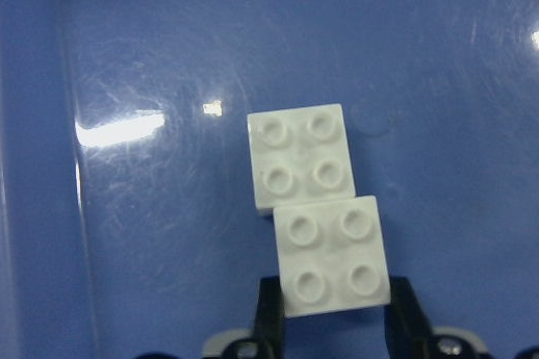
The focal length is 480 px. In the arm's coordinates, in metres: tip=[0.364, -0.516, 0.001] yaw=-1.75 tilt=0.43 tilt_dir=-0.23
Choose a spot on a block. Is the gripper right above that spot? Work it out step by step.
Block: pixel (332, 262)
Going straight down, the gripper lands at: (335, 310)
Gap right in the picture ≈ -0.002 m
Gap up in the picture ≈ 0.014 m
Picture right, in the arm's axes = (cos(yaw), sin(yaw)) = (cos(-1.75), sin(-1.75)) = (-0.178, -0.984)
Picture up, in the arm's axes = (-sin(yaw), cos(yaw)) = (0.984, -0.178)
Move = gap right × picture right + gap up × picture up = -0.002 × (-0.178, -0.984) + 0.014 × (0.984, -0.178) = (0.014, -0.001) m
Goal = tip + move = (0.364, -0.516) + (0.014, -0.001) = (0.378, -0.517) m
Length of the move = √(0.014² + (-0.001)²) = 0.014 m
Lined up (within 0.02 m)? 0.014 < 0.02, so yes
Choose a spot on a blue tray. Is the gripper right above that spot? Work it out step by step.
Blue tray: pixel (140, 16)
Going straight down, the gripper lands at: (335, 310)
Gap right in the picture ≈ -0.073 m
Gap up in the picture ≈ 0.111 m
Picture right, in the arm's axes = (cos(yaw), sin(yaw)) = (cos(-1.75), sin(-1.75)) = (-0.178, -0.984)
Picture up, in the arm's axes = (-sin(yaw), cos(yaw)) = (0.984, -0.178)
Move = gap right × picture right + gap up × picture up = -0.073 × (-0.178, -0.984) + 0.111 × (0.984, -0.178) = (0.122, 0.052) m
Goal = tip + move = (0.364, -0.516) + (0.122, 0.052) = (0.486, -0.464) m
Length of the move = √(0.122² + 0.052²) = 0.133 m
Lined up (within 0.02 m)? 0.133 ≥ 0.02, so no
